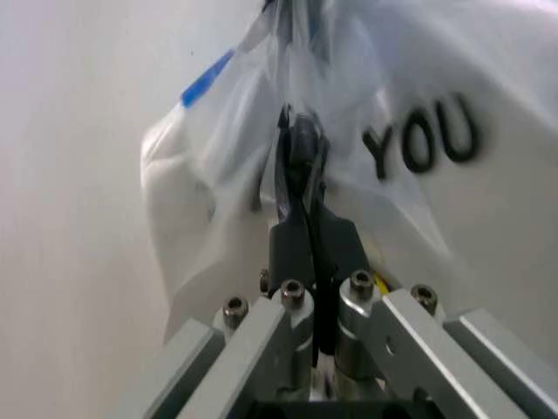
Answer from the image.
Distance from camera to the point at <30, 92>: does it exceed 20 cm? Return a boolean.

true

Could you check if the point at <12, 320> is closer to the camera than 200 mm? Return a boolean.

false

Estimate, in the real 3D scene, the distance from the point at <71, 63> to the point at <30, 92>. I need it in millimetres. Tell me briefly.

The 3D distance between the point at <71, 63> and the point at <30, 92> comes to 85 mm.

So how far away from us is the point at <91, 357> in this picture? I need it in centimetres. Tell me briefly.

Looking through the camera, the point at <91, 357> is about 38.3 cm away.

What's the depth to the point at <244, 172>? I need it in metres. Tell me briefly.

The point at <244, 172> has a depth from the camera of 0.250 m.

